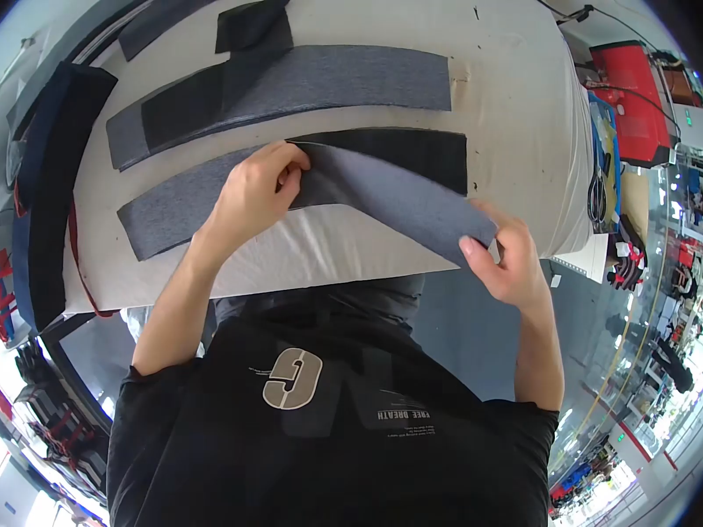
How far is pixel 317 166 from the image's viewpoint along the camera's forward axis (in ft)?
0.982

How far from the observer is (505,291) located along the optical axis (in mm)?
208

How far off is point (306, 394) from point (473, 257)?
20.9 centimetres

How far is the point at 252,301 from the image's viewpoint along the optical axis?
426mm

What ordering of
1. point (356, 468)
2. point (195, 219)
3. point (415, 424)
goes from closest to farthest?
point (356, 468)
point (415, 424)
point (195, 219)

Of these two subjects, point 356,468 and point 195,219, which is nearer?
point 356,468

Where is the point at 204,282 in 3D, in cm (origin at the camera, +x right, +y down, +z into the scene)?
(-15.0, 1.8, 24.8)

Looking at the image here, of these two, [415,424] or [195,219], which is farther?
[195,219]

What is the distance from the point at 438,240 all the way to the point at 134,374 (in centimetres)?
37.1

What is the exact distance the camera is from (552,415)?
239 mm

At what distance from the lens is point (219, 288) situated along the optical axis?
36.2 cm

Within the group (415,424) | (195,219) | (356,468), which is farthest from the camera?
(195,219)

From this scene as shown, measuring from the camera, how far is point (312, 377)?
10.92 inches

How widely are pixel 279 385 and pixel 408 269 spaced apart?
0.240 metres

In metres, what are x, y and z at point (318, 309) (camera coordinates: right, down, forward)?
(-0.051, 0.070, 0.406)

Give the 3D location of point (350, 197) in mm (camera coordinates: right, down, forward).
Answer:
(-1, -77, 311)

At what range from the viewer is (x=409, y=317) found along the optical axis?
488 millimetres

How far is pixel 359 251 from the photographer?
37.6 centimetres

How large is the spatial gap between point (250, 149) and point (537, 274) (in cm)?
33.8

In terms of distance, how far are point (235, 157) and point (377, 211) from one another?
0.183 metres

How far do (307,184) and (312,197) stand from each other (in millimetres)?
18

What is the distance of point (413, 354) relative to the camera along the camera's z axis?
345 millimetres
